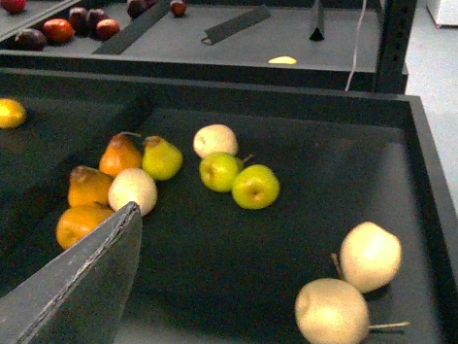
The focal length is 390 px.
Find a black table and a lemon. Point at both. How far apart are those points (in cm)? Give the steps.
Black table: at (384, 176), depth ≈ 72.7 cm
Lemon: at (6, 113), depth ≈ 85.4 cm
Difference in the image plane ≈ 81.3 cm
Depth difference = 85.4 - 72.7 = 12.7 cm
Straight-line distance = sqrt(difference in the image plane^2 + depth difference^2) = sqrt(81.3^2 + 12.7^2) = 82.3 cm
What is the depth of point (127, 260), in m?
0.089
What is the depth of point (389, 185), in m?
0.705
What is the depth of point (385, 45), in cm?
79.8
